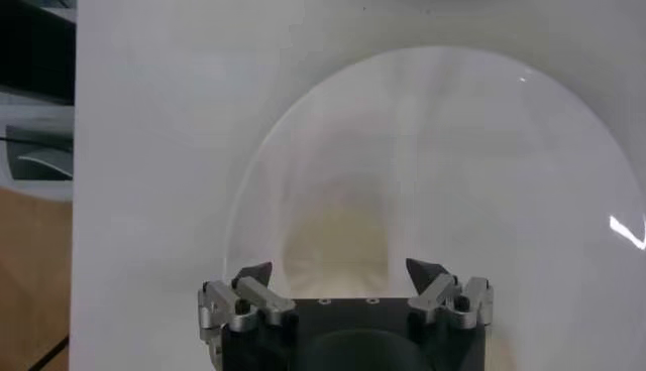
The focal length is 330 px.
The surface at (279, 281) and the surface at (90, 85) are 20 centimetres apart.
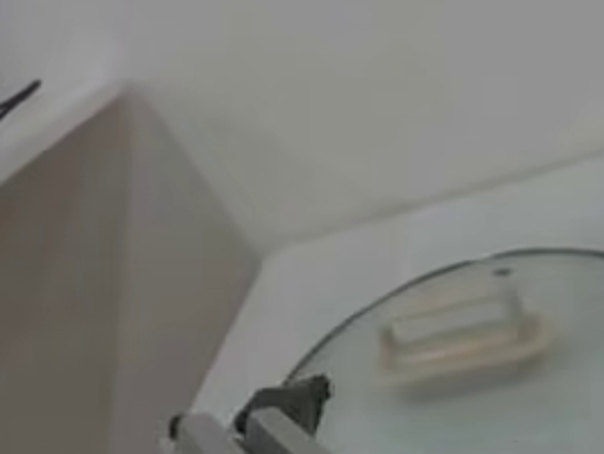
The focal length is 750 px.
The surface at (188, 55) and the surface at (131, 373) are 37 centimetres apart.
